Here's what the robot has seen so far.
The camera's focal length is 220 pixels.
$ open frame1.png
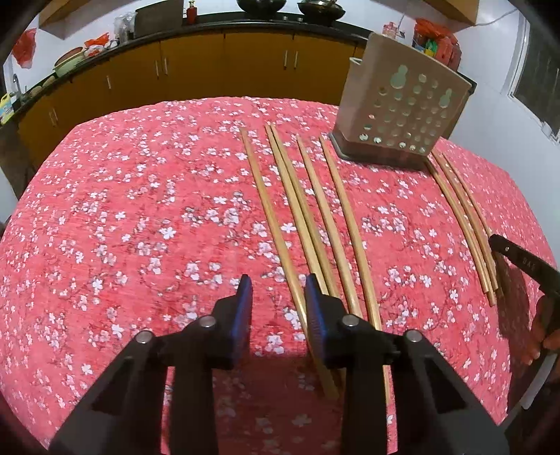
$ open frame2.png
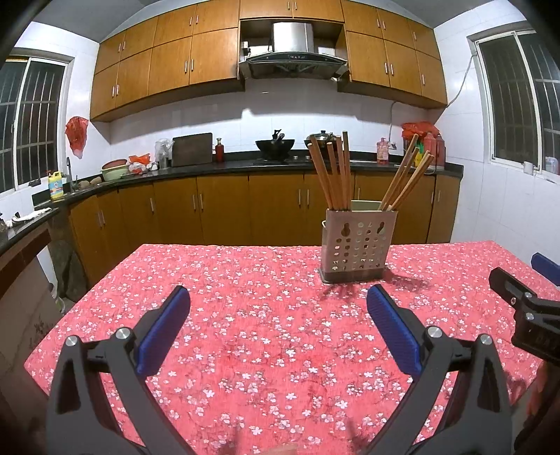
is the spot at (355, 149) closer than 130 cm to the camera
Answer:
No
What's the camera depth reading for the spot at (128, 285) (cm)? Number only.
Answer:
36
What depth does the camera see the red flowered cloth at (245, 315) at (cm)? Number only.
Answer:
31
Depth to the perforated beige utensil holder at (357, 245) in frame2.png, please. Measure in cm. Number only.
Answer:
37
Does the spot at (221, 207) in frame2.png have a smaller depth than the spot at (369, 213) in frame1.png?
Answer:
No
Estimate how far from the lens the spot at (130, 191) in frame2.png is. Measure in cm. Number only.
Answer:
143
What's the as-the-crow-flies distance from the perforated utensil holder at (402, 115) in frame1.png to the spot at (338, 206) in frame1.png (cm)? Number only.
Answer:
12
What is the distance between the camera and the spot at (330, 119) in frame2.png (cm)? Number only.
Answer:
183
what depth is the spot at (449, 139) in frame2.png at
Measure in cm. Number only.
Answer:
153
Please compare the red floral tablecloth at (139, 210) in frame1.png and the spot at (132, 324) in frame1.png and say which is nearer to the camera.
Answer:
spot at (132, 324) in frame1.png
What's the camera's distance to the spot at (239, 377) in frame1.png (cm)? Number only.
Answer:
10
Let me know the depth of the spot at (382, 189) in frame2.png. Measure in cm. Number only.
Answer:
150
